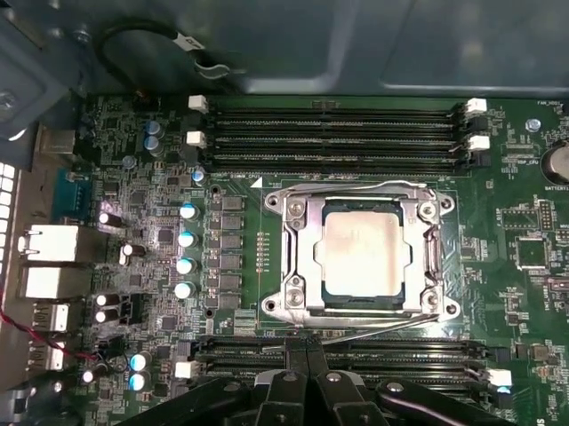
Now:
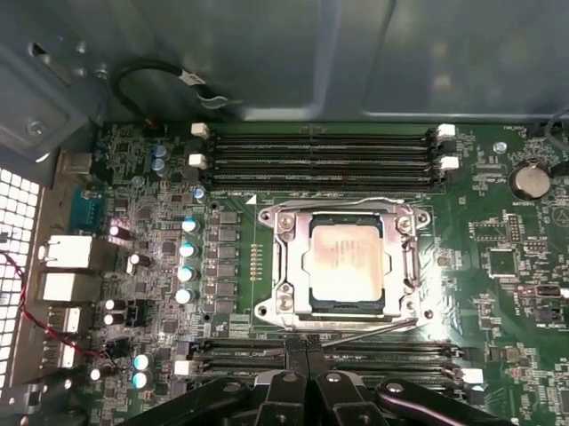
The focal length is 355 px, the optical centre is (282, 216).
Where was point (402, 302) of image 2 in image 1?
[423, 296]
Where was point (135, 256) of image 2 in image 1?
[128, 246]
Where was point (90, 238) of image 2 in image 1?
[76, 227]
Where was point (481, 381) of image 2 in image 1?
[510, 383]
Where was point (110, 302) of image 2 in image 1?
[102, 297]
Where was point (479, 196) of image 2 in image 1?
[508, 180]
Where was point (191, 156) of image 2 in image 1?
[189, 134]
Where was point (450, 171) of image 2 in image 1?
[479, 152]
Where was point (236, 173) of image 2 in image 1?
[240, 153]
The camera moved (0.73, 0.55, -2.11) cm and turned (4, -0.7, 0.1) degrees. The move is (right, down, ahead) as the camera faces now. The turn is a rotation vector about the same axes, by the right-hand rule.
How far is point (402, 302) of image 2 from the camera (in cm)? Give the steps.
In image 1: (423, 296)
Lens distortion: small
Corrected for the turn = (423, 296) rotated by (-4, 0.7, -0.1) degrees = (431, 323)
Shift in x = 431 - 402 = 29 px
Pixels from centre = 431 - 282 = 149 px
Depth = (focal length * move right - pixels from centre * move ahead) / shift = (355 * 0.73 - 149 * (-2.11)) / 29 = (259.15 - (-314.39)) / 29 = 573.54 / 29 = 19.8 cm
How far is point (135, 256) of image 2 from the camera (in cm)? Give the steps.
In image 1: (128, 246)
Lens distortion: small
Corrected for the turn = (128, 246) rotated by (-4, 0.7, -0.1) degrees = (132, 271)
Shift in y = 271 - 256 = 15 px
Pixels from centre = 271 - 216 = 55 px
Depth = (focal length * move down - pixels from centre * move ahead) / shift = (355 * 0.55 - 55 * (-2.11)) / 15 = (195.25 - (-116.05)) / 15 = 311.3 / 15 = 20.8 cm
